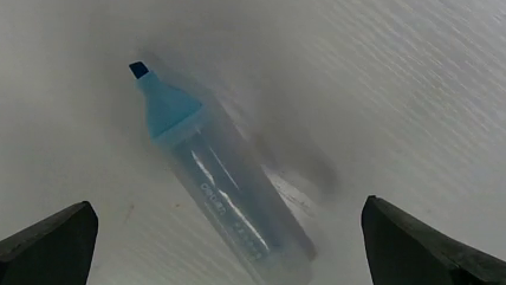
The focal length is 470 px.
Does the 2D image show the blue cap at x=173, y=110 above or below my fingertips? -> above
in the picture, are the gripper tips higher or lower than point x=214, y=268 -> higher
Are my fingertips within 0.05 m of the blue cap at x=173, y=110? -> yes
